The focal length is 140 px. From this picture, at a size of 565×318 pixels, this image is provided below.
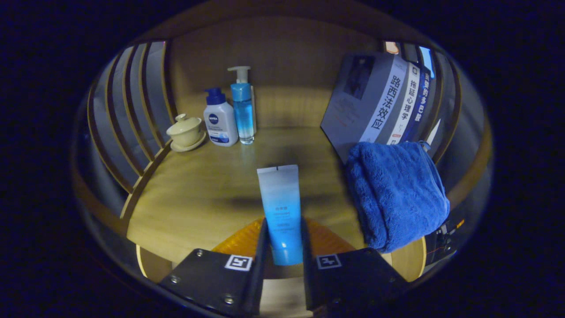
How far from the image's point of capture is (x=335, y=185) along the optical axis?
8.60 inches

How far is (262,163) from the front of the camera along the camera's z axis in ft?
0.830

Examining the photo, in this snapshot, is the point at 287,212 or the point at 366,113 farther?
the point at 366,113

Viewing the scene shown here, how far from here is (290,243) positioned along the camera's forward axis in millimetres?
113

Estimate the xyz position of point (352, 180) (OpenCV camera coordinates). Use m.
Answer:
(0.097, 0.027, 0.193)

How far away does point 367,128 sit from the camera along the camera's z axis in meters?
0.195

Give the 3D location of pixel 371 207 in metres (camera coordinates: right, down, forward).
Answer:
(0.100, 0.057, 0.141)

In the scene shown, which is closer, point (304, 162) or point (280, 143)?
point (304, 162)

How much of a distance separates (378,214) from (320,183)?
10.9 centimetres

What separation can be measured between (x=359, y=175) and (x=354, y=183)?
17mm

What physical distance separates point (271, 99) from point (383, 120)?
0.815 ft

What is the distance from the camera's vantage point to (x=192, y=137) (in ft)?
0.830

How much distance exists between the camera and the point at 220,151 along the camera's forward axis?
27.6cm

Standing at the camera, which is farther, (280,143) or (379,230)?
(280,143)

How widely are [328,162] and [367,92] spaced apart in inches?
6.45

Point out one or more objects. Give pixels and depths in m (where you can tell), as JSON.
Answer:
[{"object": "clear blue pump bottle", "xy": [242, 108]}, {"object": "saucer", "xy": [190, 147], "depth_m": 0.258}, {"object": "light-blue squeeze tube", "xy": [280, 207], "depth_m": 0.122}, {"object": "wooden countertop", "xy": [203, 194], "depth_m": 0.191}, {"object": "folded blue towel", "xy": [397, 194], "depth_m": 0.126}, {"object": "white pump bottle", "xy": [220, 119], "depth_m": 0.243}]

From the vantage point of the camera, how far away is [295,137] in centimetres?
32.6

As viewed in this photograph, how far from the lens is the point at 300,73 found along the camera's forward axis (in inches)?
10.44
